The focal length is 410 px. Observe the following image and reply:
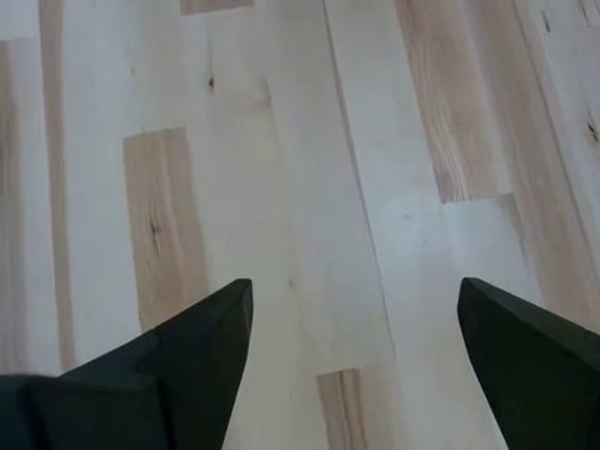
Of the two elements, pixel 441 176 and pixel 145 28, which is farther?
pixel 145 28

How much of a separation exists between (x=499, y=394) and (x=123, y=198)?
218mm

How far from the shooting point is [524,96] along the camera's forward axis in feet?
0.797

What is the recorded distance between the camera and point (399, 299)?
22.3cm

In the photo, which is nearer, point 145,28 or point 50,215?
point 50,215

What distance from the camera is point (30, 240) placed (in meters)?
0.237

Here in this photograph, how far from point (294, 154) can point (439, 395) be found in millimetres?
157

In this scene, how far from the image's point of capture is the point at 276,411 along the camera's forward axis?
0.706ft

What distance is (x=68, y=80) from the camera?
254 mm

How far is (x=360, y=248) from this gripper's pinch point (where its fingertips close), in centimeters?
12.3

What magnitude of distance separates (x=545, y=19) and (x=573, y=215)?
12.9cm

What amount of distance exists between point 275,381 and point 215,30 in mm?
213

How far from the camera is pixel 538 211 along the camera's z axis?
0.752ft

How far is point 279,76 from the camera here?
251 millimetres

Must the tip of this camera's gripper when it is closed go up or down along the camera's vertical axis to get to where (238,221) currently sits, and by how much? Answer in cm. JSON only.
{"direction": "up", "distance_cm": 2.1}

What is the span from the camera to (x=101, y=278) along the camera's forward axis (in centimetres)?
23.1

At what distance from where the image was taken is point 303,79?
25.0cm

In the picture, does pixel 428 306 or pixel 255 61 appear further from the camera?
pixel 255 61

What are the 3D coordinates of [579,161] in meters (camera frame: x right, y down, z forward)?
(0.168, -0.038, 0.234)

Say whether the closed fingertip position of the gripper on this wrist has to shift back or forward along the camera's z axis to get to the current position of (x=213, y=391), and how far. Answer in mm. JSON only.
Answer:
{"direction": "back", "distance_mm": 30}

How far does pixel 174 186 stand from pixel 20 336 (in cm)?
11.5

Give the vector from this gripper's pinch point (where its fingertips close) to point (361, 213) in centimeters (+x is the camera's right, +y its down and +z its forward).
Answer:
(1.9, -2.6, 12.5)

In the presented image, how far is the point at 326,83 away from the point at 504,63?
0.112 m

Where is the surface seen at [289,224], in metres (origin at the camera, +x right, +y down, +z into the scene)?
(-0.006, 0.000, 0.233)

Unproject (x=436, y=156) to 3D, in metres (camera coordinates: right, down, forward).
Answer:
(0.081, -0.040, 0.238)
